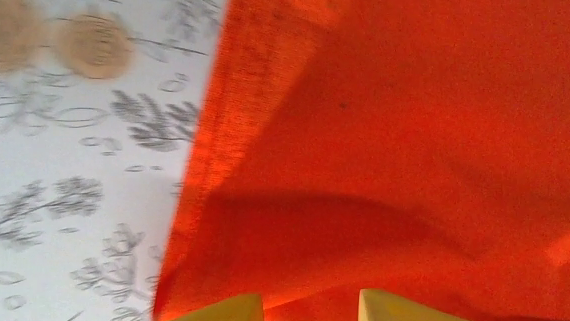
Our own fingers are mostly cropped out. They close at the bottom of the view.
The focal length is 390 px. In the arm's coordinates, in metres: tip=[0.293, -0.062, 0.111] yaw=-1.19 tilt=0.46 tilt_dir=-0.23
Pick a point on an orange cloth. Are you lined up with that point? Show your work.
Orange cloth: at (408, 137)
Where the gripper would land: (253, 224)
Gap right in the picture ~ 0.082 m
Gap up in the picture ~ 0.040 m
Picture right, in the arm's axes = (cos(yaw), sin(yaw)) = (cos(-1.19), sin(-1.19)) = (0.372, -0.928)
Picture up, in the arm's axes = (-sin(yaw), cos(yaw)) = (0.928, 0.372)
Move = gap right * picture right + gap up * picture up = 0.082 * (0.372, -0.928) + 0.040 * (0.928, 0.372) = (0.068, -0.061) m
Goal = tip + move = (0.293, -0.062) + (0.068, -0.061) = (0.361, -0.123) m
Length of the move = sqrt(0.068**2 + (-0.061)**2) = 0.091 m
Lined up (within 0.02 m)? 0.091 >= 0.02, so no
